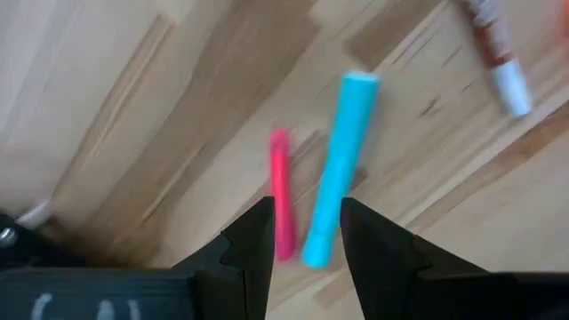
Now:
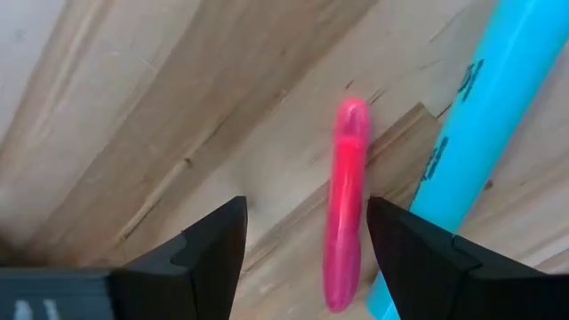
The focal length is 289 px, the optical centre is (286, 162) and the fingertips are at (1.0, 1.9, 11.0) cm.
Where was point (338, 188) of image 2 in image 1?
[276, 183]
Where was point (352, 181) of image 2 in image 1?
[284, 178]
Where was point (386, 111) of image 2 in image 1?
[298, 135]
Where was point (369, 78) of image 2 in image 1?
[286, 118]
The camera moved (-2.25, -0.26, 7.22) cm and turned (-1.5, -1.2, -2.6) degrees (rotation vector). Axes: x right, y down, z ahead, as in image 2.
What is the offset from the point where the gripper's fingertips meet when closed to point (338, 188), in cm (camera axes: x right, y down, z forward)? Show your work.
Match in image 1: (276, 183)
Lens distortion: small
Corrected for the turn = (276, 183) rotated by (1.5, 1.2, 2.6) degrees = (281, 175)
Parallax in x = 281 - 338 = -57 px
Pixels from centre = 281 - 286 = -5 px
Depth = (focal length · move right - pixels from centre · move ahead) / parallax = (289 · (-2.25) - (-5) · 7.22) / (-57) = (-650.25 - (-36.1)) / (-57) = -614.15 / (-57) = 10.8 cm
Right of the camera = (x - centre x) · depth / focal length = (338 - 286) · 10.8 / 289 = 1.9 cm
Down from the camera = (y - centre y) · depth / focal length = (188 - 162) · 10.8 / 289 = 1.0 cm
From the fingertips = (right, down, depth) - fingertips = (1.9, 1.0, 10.8) - (1.0, 1.9, 11.0) = (0.9, -0.9, -0.2) cm
Between the fingers? yes
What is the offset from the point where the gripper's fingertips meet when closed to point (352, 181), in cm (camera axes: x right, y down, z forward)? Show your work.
Match in image 1: (284, 178)
Lens distortion: small
Corrected for the turn = (284, 178) rotated by (1.5, 1.2, 2.6) degrees = (289, 170)
Parallax in x = 289 - 352 = -63 px
Pixels from centre = 289 - 286 = 3 px
Depth = (focal length · move right - pixels from centre · move ahead) / parallax = (289 · (-2.25) - 3 · 7.22) / (-63) = (-650.25 - 21.66) / (-63) = -671.91 / (-63) = 10.7 cm
Right of the camera = (x - centre x) · depth / focal length = (352 - 286) · 10.7 / 289 = 2.4 cm
Down from the camera = (y - centre y) · depth / focal length = (181 - 162) · 10.7 / 289 = 0.7 cm
From the fingertips = (right, down, depth) - fingertips = (2.4, 0.7, 10.7) - (1.0, 1.9, 11.0) = (1.4, -1.2, -0.3) cm
Between the fingers? maybe
